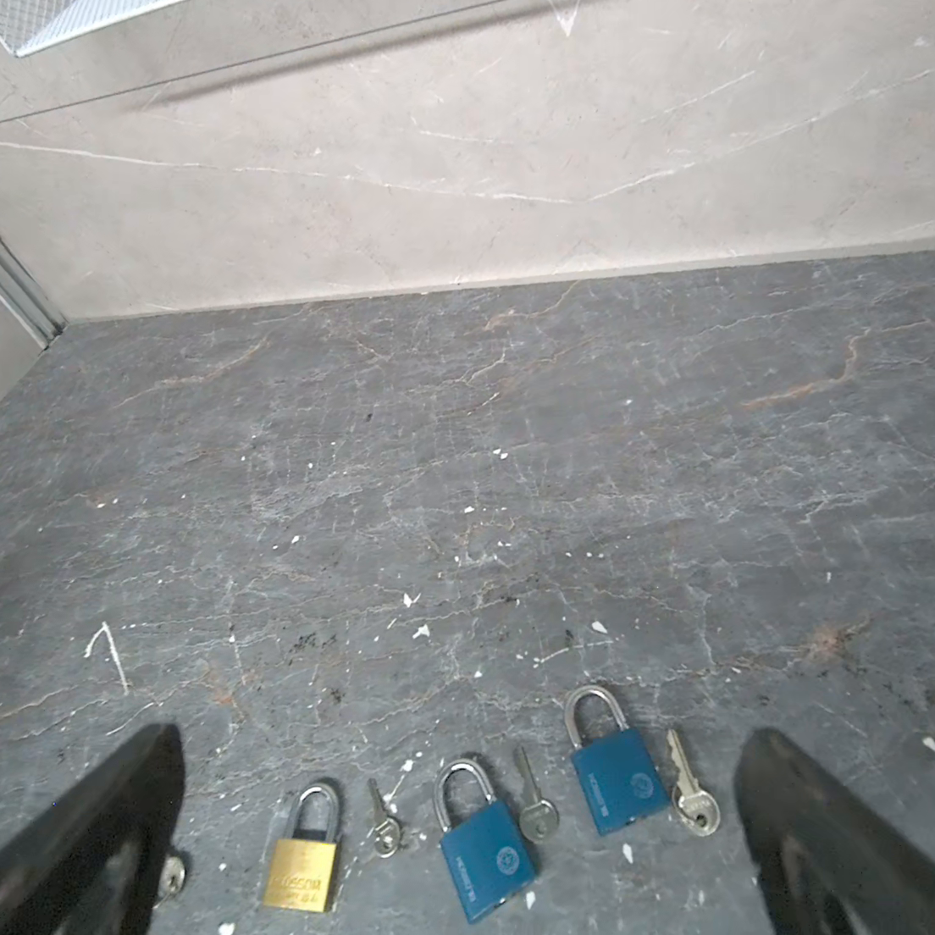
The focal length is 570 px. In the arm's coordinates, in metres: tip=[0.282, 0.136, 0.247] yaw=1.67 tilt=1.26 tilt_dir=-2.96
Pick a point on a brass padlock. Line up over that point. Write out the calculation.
Brass padlock: pixel (304, 853)
Where the gripper would land: (573, 926)
Error right in the image: about -0.134 m
Error up in the image: about 0.030 m
Image right, in the arm's axes = (cos(yaw), sin(yaw)) = (cos(1.67), sin(1.67)) = (-0.099, 0.995)
Image up, in the arm's axes = (-sin(yaw), cos(yaw)) = (-0.995, -0.099)
Move = error right * image right + error up * image up = -0.134 * (-0.099, 0.995) + 0.030 * (-0.995, -0.099) = (-0.017, -0.136) m
Goal = tip + move = (0.282, 0.136) + (-0.017, -0.136) = (0.265, 0.000) m
Length of the move = sqrt((-0.017)^2 + (-0.136)^2) = 0.137 m
Lined up already (within 0.02 m)? 0.137 >= 0.02, so no
